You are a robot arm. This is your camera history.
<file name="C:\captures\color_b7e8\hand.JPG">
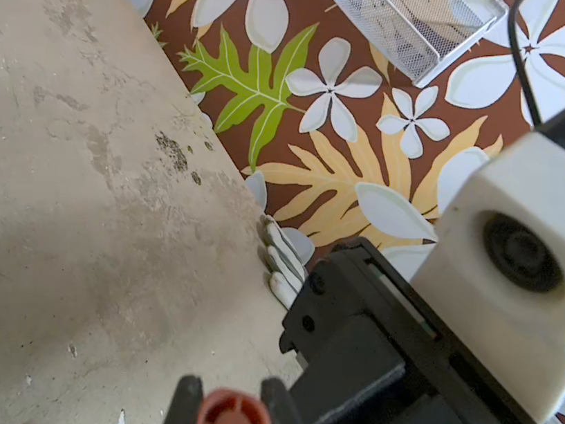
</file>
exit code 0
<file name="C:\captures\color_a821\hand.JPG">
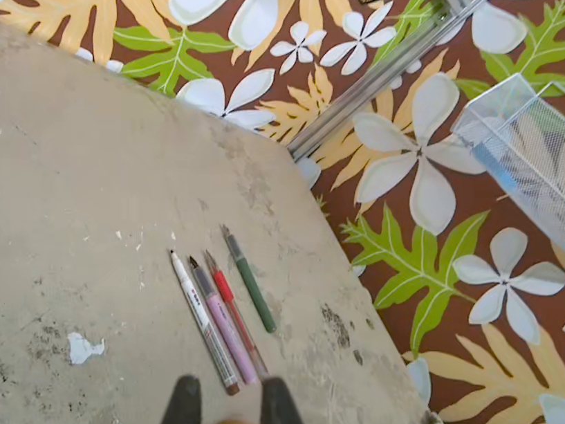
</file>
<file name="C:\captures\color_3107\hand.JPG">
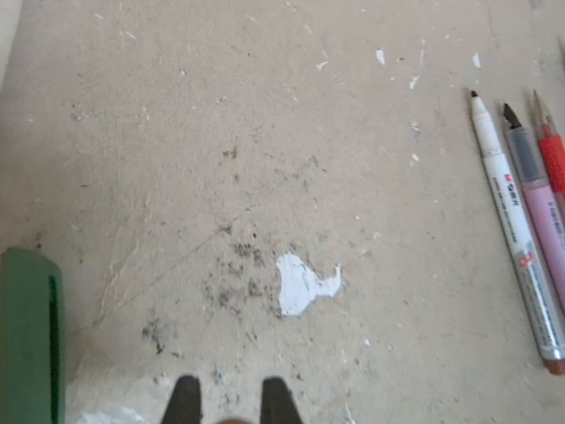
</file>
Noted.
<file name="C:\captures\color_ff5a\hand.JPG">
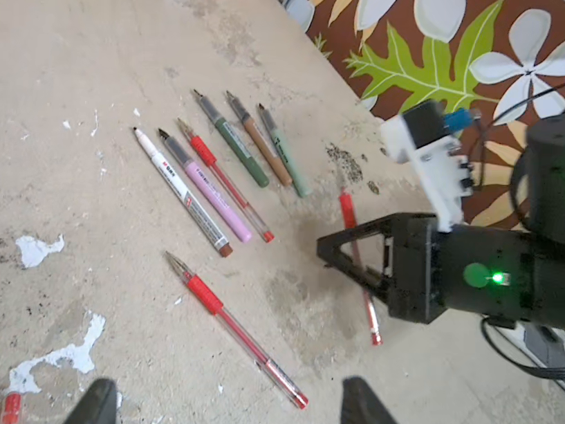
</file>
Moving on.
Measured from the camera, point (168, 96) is 44.7cm away.
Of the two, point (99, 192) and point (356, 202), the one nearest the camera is point (99, 192).
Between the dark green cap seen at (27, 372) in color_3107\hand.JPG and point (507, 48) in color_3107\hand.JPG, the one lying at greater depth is point (507, 48) in color_3107\hand.JPG.
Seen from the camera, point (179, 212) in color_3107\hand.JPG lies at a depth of 15.9cm.
